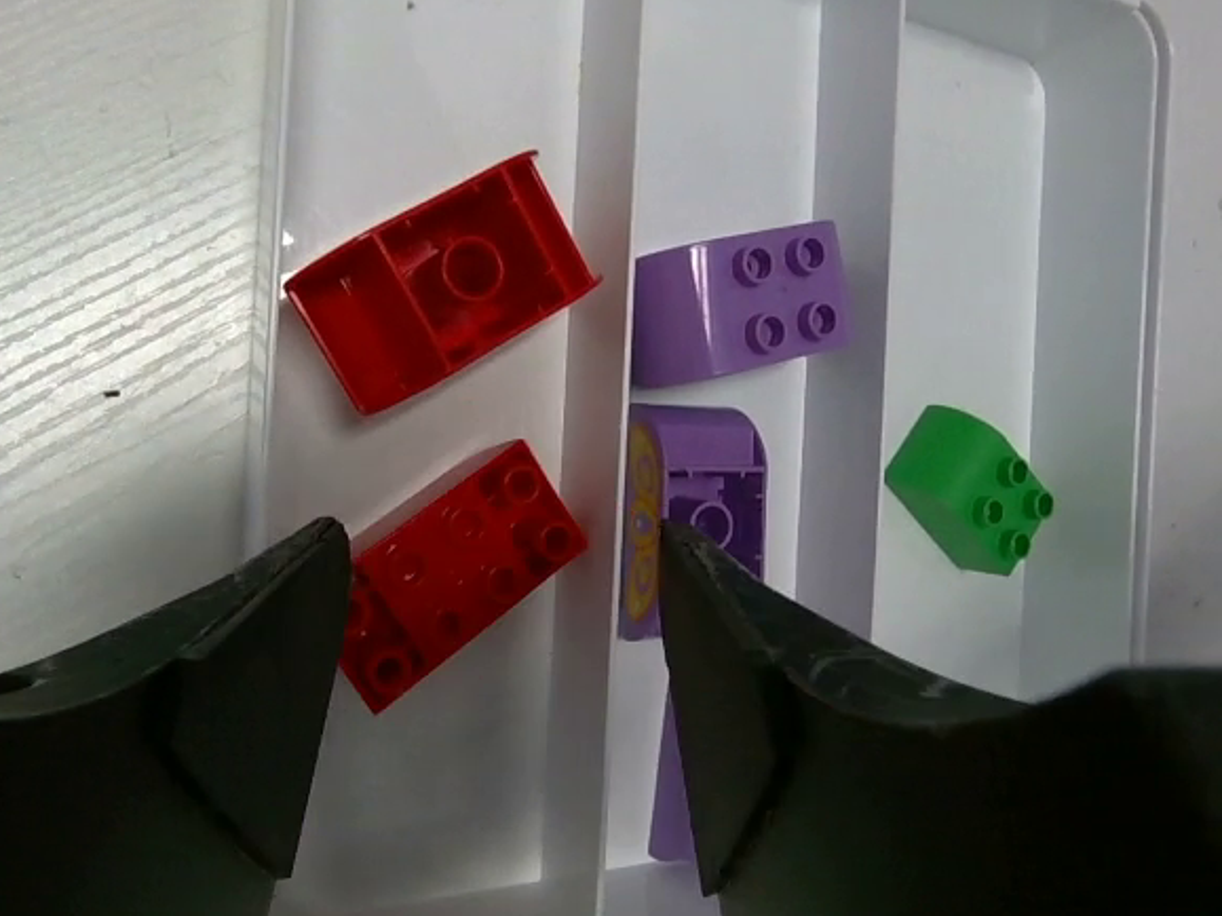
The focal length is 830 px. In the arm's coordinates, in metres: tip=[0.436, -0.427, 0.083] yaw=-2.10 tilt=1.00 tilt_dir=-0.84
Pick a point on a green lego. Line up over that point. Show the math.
Green lego: pixel (961, 480)
Going straight down, the gripper lands at: (431, 529)
Gap right in the picture: about 0.169 m
Gap up in the picture: about 0.012 m
Picture right, in the arm's axes = (cos(yaw), sin(yaw)) = (cos(-2.10), sin(-2.10)) = (-0.505, -0.863)
Picture up, in the arm's axes = (-sin(yaw), cos(yaw)) = (0.863, -0.505)
Move = gap right * picture right + gap up * picture up = 0.169 * (-0.505, -0.863) + 0.012 * (0.863, -0.505) = (-0.075, -0.152) m
Goal = tip + move = (0.436, -0.427) + (-0.075, -0.152) = (0.361, -0.579) m
Length of the move = sqrt((-0.075)^2 + (-0.152)^2) = 0.169 m
Lined up to begin with (within 0.02 m)? 0.169 >= 0.02, so no
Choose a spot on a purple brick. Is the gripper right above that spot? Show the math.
Purple brick: pixel (754, 300)
Going straight down, the gripper lands at: (431, 529)
Gap right in the picture: about 0.071 m
Gap up in the picture: about 0.053 m
Picture right, in the arm's axes = (cos(yaw), sin(yaw)) = (cos(-2.10), sin(-2.10)) = (-0.505, -0.863)
Picture up, in the arm's axes = (-sin(yaw), cos(yaw)) = (0.863, -0.505)
Move = gap right * picture right + gap up * picture up = 0.071 * (-0.505, -0.863) + 0.053 * (0.863, -0.505) = (0.010, -0.088) m
Goal = tip + move = (0.436, -0.427) + (0.010, -0.088) = (0.446, -0.515) m
Length of the move = sqrt(0.010^2 + (-0.088)^2) = 0.089 m
Lined up (within 0.02 m)? 0.089 >= 0.02, so no
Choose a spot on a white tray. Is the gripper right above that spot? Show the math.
White tray: pixel (938, 91)
Going straight down, the gripper lands at: (431, 529)
Gap right in the picture: about 0.175 m
Gap up in the picture: about 0.141 m
Picture right, in the arm's axes = (cos(yaw), sin(yaw)) = (cos(-2.10), sin(-2.10)) = (-0.505, -0.863)
Picture up, in the arm's axes = (-sin(yaw), cos(yaw)) = (0.863, -0.505)
Move = gap right * picture right + gap up * picture up = 0.175 * (-0.505, -0.863) + 0.141 * (0.863, -0.505) = (0.033, -0.222) m
Goal = tip + move = (0.436, -0.427) + (0.033, -0.222) = (0.469, -0.649) m
Length of the move = sqrt(0.033^2 + (-0.222)^2) = 0.224 m
Lined up (within 0.02 m)? 0.224 >= 0.02, so no
